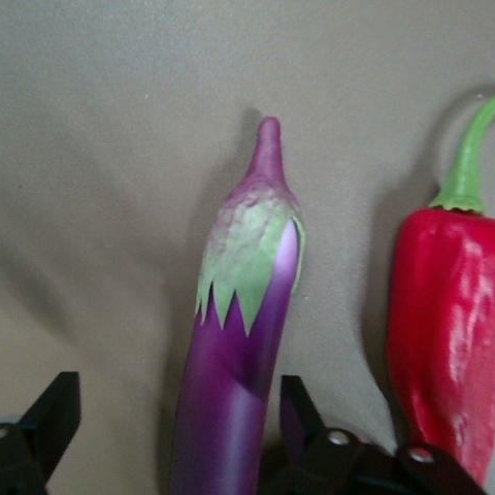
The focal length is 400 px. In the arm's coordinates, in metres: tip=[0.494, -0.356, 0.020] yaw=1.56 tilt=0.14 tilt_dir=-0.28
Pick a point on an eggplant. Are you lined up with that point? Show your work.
Eggplant: at (233, 383)
Going straight down, the gripper lands at: (180, 403)
Error right in the image: about 0.021 m
Error up in the image: about 0.018 m
Image right, in the arm's axes = (cos(yaw), sin(yaw)) = (cos(1.56), sin(1.56)) = (0.011, 1.000)
Image up, in the arm's axes = (-sin(yaw), cos(yaw)) = (-1.000, 0.011)
Move = error right * image right + error up * image up = 0.021 * (0.011, 1.000) + 0.018 * (-1.000, 0.011) = (-0.018, 0.021) m
Goal = tip + move = (0.494, -0.356) + (-0.018, 0.021) = (0.476, -0.335) m
Distance to move = sqrt((-0.018)^2 + 0.021^2) = 0.028 m
Lined up (within 0.02 m)? 0.028 >= 0.02, so no
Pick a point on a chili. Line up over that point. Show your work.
Chili: at (450, 330)
Going straight down, the gripper lands at: (180, 403)
Error right in the image: about 0.100 m
Error up in the image: about 0.036 m
Image right, in the arm's axes = (cos(yaw), sin(yaw)) = (cos(1.56), sin(1.56)) = (0.011, 1.000)
Image up, in the arm's axes = (-sin(yaw), cos(yaw)) = (-1.000, 0.011)
Move = error right * image right + error up * image up = 0.100 * (0.011, 1.000) + 0.036 * (-1.000, 0.011) = (-0.035, 0.100) m
Goal = tip + move = (0.494, -0.356) + (-0.035, 0.100) = (0.459, -0.256) m
Distance to move = sqrt((-0.035)^2 + 0.100^2) = 0.106 m
Lined up before the move (within 0.02 m)? 0.106 >= 0.02, so no
